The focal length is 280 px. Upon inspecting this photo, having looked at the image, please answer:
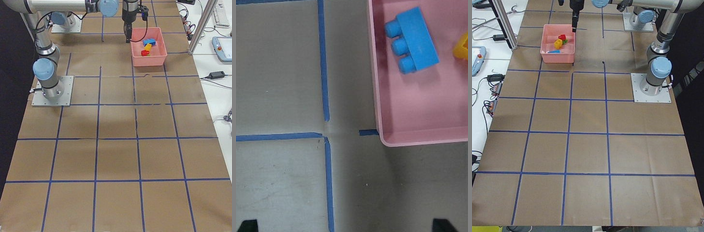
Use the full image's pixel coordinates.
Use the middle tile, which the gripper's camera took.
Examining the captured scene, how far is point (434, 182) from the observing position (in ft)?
1.66

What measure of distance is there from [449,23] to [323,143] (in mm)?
295

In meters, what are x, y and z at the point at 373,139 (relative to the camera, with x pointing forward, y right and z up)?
(0.499, 0.037, -0.041)

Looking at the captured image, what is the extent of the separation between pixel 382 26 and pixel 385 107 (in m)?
0.14

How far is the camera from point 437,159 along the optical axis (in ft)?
1.66

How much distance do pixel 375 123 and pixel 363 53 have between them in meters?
0.12

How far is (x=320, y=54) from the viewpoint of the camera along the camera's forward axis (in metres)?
0.49

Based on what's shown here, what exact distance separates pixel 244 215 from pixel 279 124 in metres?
0.18

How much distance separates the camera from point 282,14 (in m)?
0.49

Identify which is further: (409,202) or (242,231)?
(409,202)

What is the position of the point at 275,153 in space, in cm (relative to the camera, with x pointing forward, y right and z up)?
(49.1, -13.5, -6.6)

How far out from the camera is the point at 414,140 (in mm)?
413

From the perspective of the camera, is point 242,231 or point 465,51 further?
point 465,51

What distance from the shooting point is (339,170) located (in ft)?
1.63

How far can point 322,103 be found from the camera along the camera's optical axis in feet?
1.62

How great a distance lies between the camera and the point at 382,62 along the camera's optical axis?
0.50 m

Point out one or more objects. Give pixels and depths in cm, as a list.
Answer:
- blue block [412,38]: 46.3 cm
